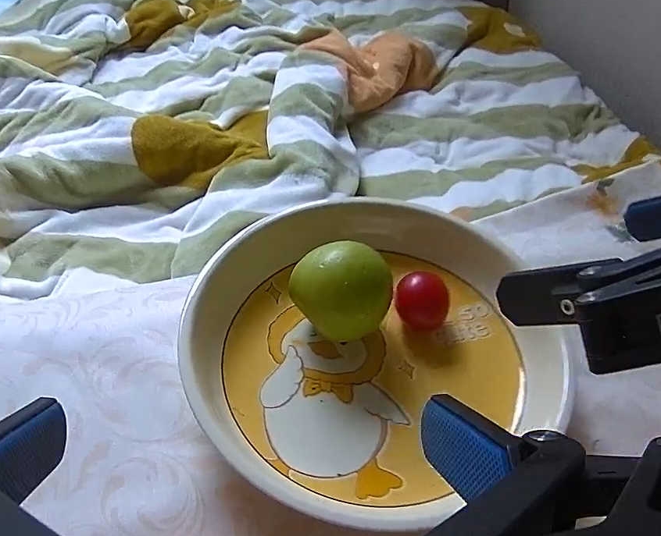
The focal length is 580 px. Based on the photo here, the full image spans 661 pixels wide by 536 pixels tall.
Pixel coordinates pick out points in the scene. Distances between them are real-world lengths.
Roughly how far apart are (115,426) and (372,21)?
94.6 centimetres

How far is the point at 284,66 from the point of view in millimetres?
793

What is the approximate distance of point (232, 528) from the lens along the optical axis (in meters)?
0.235

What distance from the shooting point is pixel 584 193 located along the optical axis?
0.424 m

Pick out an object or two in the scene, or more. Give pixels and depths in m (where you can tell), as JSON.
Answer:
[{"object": "apple", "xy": [341, 290], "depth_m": 0.277}, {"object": "tomato", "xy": [421, 300], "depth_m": 0.301}, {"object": "sheet", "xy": [103, 374], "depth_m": 0.283}, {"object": "bowl", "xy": [380, 507]}, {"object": "blanket", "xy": [56, 133], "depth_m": 0.677}]

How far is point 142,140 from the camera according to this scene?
0.647 m

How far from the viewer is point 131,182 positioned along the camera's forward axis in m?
0.645

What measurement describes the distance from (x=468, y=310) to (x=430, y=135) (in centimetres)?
52.3

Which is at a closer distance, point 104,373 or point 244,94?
point 104,373

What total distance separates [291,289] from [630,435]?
0.664 ft

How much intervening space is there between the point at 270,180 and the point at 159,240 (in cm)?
13.4

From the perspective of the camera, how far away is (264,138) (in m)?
0.699

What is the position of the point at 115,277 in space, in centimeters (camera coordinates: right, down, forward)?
(-21.0, 0.9, 54.5)

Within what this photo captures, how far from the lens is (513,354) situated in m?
0.304

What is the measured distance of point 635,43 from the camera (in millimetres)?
938

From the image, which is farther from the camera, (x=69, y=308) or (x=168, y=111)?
(x=168, y=111)

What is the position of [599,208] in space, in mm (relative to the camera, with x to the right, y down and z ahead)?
(210, -45, 418)

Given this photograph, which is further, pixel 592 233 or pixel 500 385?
pixel 592 233
